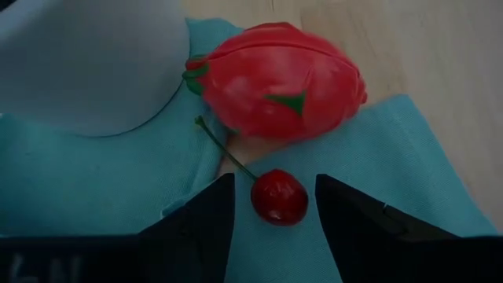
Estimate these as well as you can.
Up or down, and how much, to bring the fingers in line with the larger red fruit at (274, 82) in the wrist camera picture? 45 millimeters up relative to the gripper axis.
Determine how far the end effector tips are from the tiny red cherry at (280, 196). roughly 8 millimeters
